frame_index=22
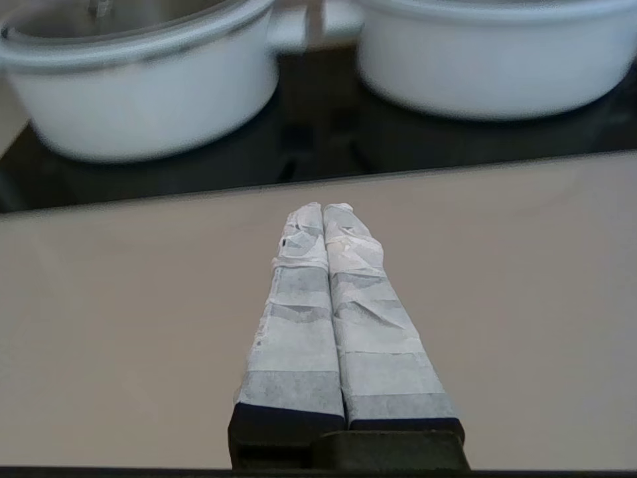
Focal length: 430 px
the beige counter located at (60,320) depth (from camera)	31 cm.
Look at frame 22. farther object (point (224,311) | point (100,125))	Point (100,125).
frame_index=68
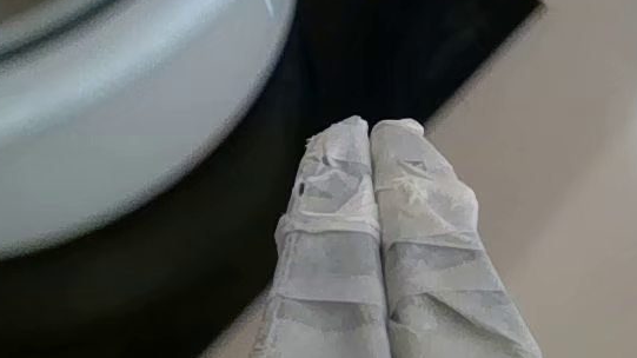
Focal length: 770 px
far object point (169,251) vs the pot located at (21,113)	Point (169,251).
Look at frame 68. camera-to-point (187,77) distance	30 cm.
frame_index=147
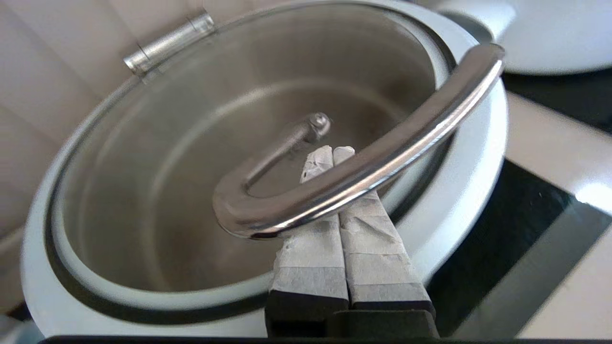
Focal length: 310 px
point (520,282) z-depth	25 cm.
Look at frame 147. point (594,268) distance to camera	25 cm.
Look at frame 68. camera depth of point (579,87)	39 cm.
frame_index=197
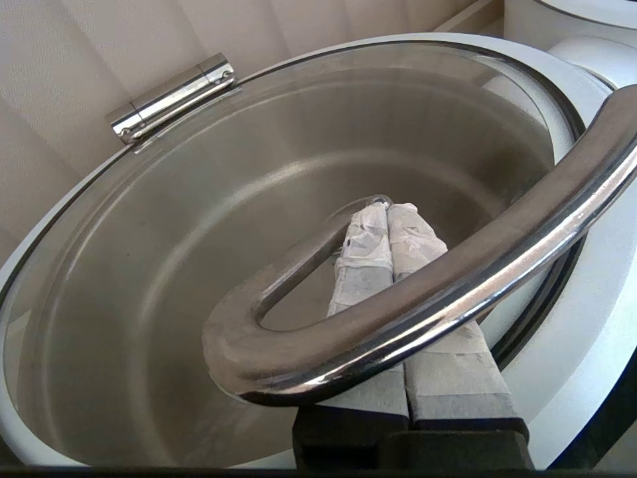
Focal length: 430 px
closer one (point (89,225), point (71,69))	Point (89,225).
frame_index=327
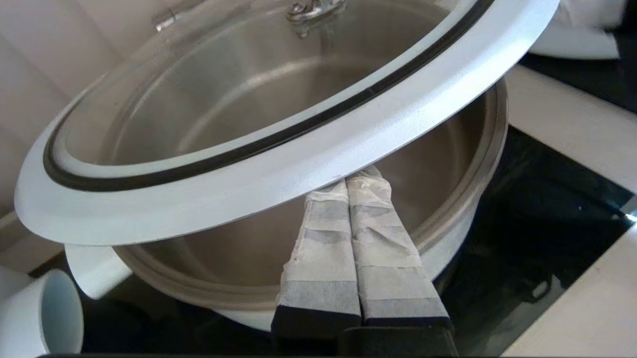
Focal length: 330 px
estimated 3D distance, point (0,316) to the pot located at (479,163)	34 cm.
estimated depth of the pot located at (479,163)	20 cm.
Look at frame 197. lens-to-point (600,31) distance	32 cm.
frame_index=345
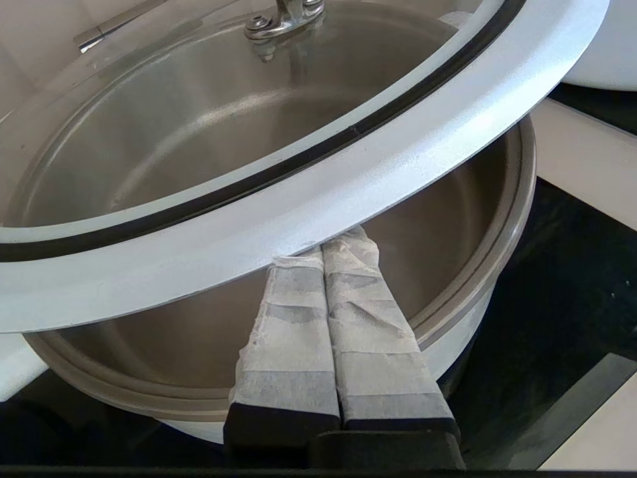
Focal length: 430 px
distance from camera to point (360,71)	36 cm.
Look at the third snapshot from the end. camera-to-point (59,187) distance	40 cm.
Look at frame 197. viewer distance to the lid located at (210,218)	36 cm.
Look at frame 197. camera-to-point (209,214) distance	36 cm.
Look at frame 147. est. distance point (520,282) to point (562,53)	25 cm.
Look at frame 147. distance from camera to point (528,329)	23 cm.
